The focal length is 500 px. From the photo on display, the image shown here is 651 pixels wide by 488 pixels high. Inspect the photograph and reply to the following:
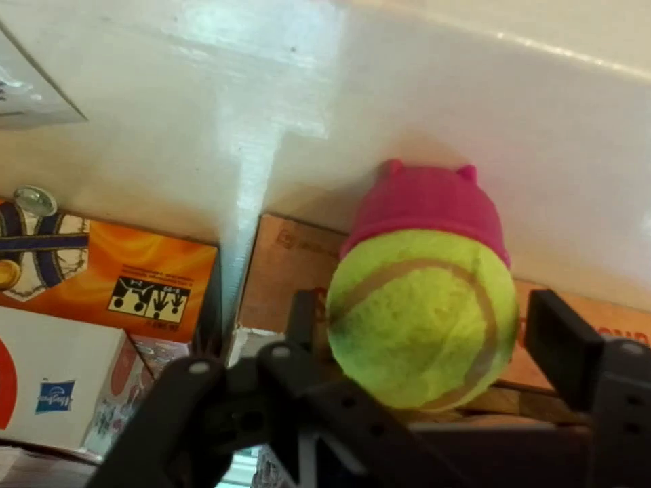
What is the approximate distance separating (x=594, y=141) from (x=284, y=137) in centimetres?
10.3

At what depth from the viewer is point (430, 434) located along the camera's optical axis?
93 millimetres

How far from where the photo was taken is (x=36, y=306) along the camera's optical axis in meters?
0.221

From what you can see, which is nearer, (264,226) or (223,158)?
(223,158)

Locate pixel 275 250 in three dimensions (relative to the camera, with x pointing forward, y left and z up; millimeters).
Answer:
(217, 22, -3)

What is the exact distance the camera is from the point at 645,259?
21.4 centimetres

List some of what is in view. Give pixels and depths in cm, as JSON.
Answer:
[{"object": "pink cup", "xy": [432, 199], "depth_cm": 16.6}, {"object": "yellow-green tennis ball", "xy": [421, 322], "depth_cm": 15.1}]

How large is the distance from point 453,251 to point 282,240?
8.8cm

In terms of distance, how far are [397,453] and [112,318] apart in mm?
183

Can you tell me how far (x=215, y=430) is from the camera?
0.111 metres

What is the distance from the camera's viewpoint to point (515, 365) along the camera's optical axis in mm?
202

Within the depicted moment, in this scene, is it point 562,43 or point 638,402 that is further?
point 562,43

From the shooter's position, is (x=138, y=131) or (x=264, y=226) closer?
(x=138, y=131)

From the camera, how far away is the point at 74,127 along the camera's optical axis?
0.189 m

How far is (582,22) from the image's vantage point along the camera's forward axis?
0.138m

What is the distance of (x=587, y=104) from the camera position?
148 mm

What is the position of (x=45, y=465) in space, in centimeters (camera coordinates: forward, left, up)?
(19.9, 11.1, -8.8)

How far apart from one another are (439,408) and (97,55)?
15.6 cm
